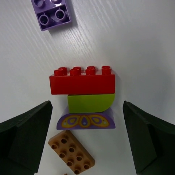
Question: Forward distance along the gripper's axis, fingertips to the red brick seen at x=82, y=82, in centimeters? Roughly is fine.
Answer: Roughly 1 centimeter.

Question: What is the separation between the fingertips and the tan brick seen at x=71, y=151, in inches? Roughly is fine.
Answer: Around 3 inches to the tan brick seen at x=71, y=151.

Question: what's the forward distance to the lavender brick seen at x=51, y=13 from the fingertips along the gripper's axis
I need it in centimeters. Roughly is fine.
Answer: Looks like 6 centimeters.

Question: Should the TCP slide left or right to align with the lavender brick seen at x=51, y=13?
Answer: Easy: left.

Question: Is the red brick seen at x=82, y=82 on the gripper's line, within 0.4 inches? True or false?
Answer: false

